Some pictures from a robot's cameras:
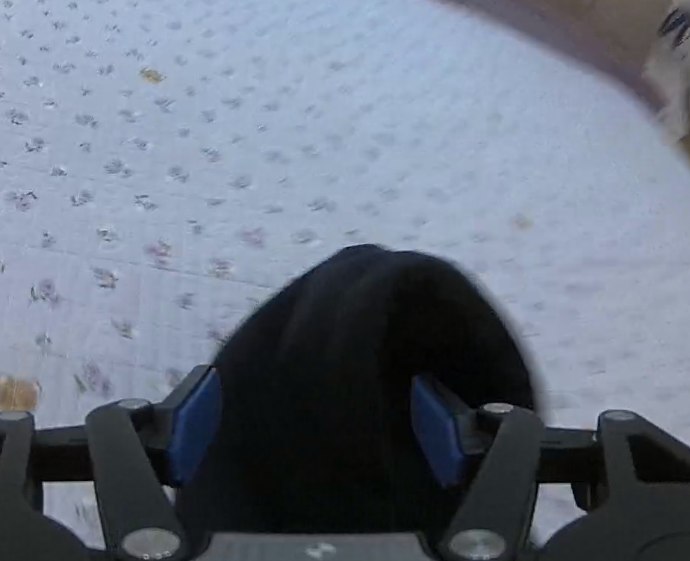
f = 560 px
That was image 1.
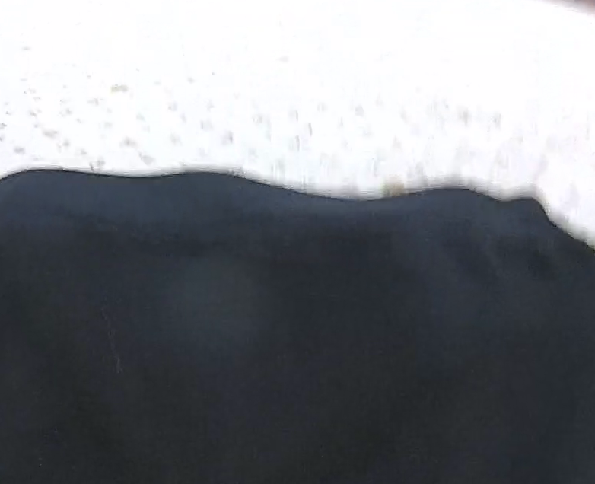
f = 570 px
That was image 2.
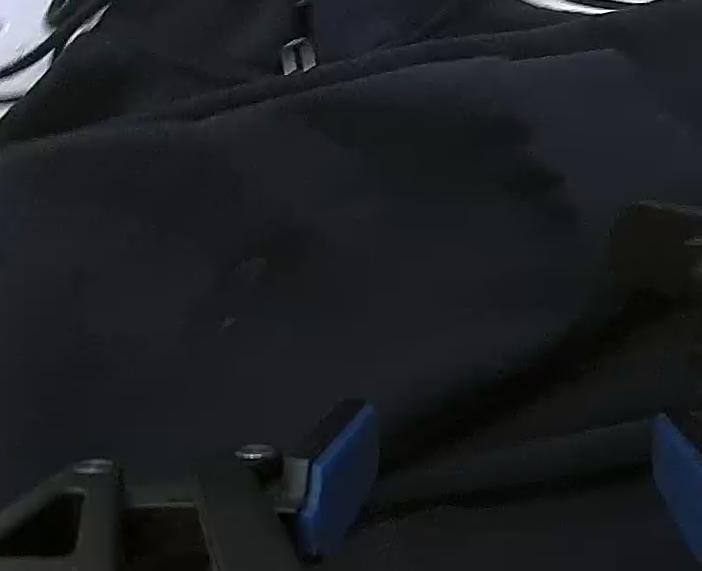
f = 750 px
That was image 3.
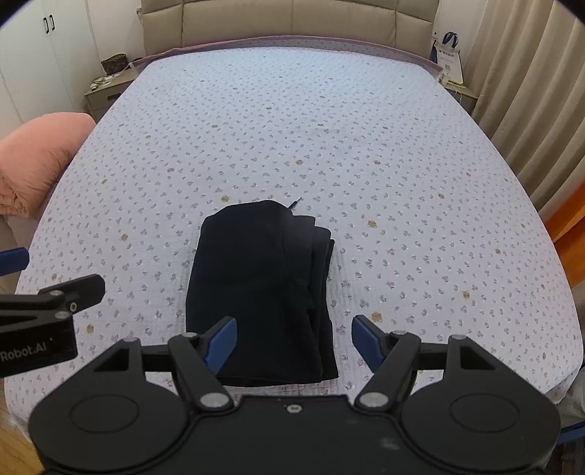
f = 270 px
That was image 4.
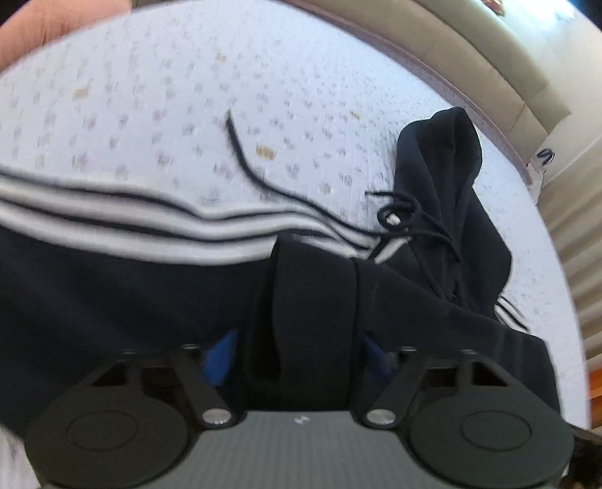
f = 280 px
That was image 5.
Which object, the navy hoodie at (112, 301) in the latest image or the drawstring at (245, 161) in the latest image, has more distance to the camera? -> The drawstring.
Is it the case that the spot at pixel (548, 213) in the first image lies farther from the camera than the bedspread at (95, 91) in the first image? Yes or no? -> Yes.
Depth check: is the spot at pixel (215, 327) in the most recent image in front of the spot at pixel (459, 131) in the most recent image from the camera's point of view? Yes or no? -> Yes.
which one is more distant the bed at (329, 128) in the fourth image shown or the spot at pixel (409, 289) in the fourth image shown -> The bed at (329, 128) in the fourth image shown.
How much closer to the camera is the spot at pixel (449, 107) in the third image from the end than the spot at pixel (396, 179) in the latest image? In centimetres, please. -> 7.2 cm.
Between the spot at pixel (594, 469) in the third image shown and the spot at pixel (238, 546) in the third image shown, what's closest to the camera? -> The spot at pixel (238, 546) in the third image shown.
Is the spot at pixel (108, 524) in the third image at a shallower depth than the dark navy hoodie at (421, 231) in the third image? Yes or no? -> Yes.
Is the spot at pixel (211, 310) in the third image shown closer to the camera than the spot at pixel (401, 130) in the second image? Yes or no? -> Yes.
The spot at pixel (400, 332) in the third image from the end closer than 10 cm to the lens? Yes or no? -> No.
